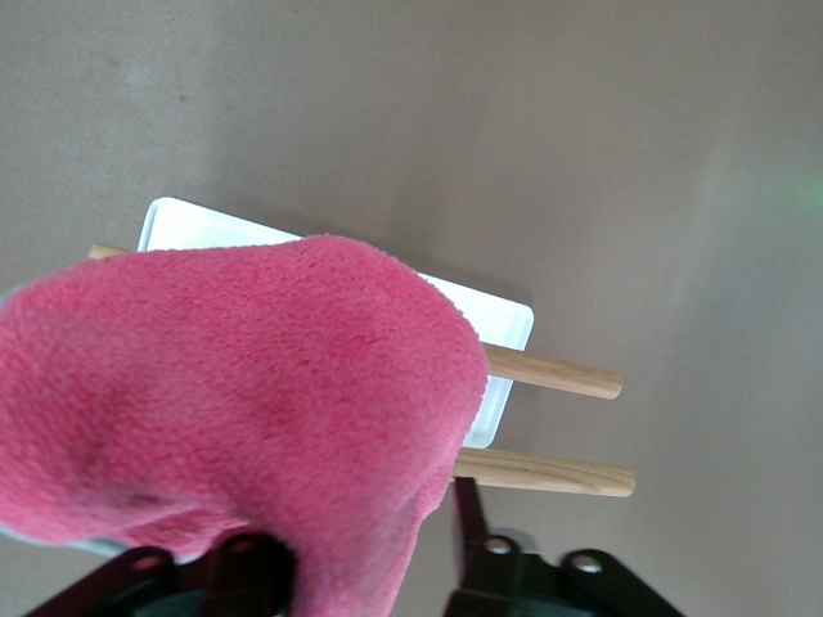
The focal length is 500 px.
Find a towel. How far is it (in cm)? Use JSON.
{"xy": [287, 391], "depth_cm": 11.1}
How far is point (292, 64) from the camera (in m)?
0.265
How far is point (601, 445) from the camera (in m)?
0.392
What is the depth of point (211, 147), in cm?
26.0
